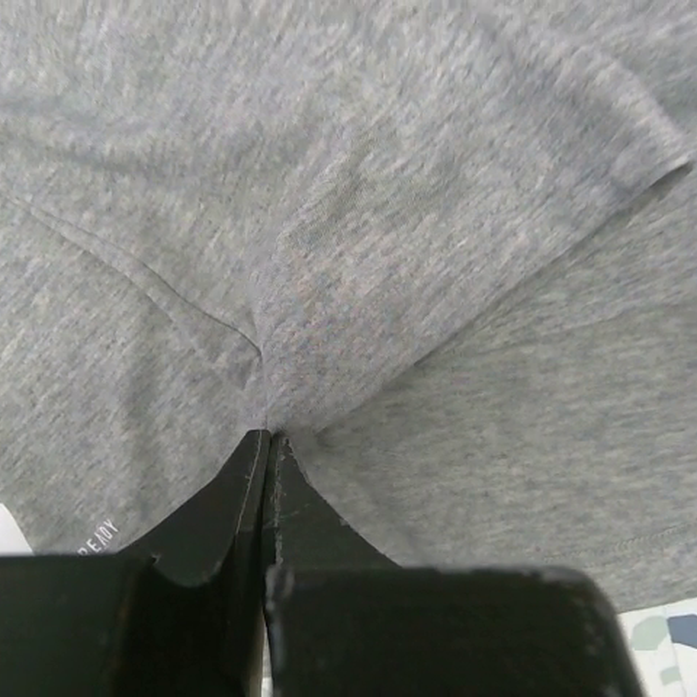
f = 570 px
How far should you strafe to line up with the grey cloth seen at column 148, row 231? Give it in m.

Left: 0.040 metres

How much further along its pointing direction must the tool tip go to reach the level of the grey cloth seen at column 148, row 231? Give it in m.

About 0.068 metres

